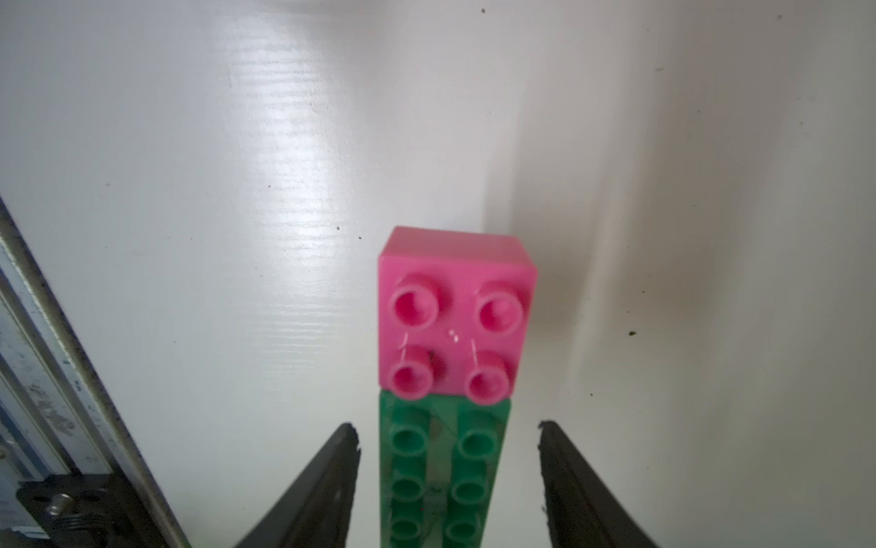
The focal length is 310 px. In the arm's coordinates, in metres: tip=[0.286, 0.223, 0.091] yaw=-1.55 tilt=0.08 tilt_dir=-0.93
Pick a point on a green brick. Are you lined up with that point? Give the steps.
Green brick: pixel (441, 474)
Spot straight below the gripper: (443, 445)
Gap right in the image ≈ -0.001 m
Gap up in the image ≈ -0.003 m
Image right, in the arm's axes = (cos(yaw), sin(yaw)) = (cos(-1.55), sin(-1.55)) = (0.021, -1.000)
Image up, in the arm's axes = (-sin(yaw), cos(yaw)) = (1.000, 0.021)
Move = gap right · image right + gap up · image up = -0.001 · (0.021, -1.000) + (-0.003) · (1.000, 0.021) = (-0.003, 0.001) m
Target = tip + move = (0.286, 0.223) + (-0.003, 0.001) = (0.283, 0.224) m
Distance to move = √((-0.003)² + 0.001²) = 0.003 m
Lined up (within 0.02 m)? 0.003 < 0.02, so yes
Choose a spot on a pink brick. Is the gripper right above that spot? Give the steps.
Pink brick: pixel (455, 313)
Spot straight below the gripper: (443, 445)
Gap right in the image ≈ 0.002 m
Gap up in the image ≈ 0.045 m
Image right, in the arm's axes = (cos(yaw), sin(yaw)) = (cos(-1.55), sin(-1.55)) = (0.021, -1.000)
Image up, in the arm's axes = (-sin(yaw), cos(yaw)) = (1.000, 0.021)
Move = gap right · image right + gap up · image up = 0.002 · (0.021, -1.000) + 0.045 · (1.000, 0.021) = (0.045, -0.001) m
Target = tip + move = (0.286, 0.223) + (0.045, -0.001) = (0.331, 0.222) m
Distance to move = √(0.045² + (-0.001)²) = 0.045 m
Lined up (within 0.02 m)? 0.045 ≥ 0.02, so no
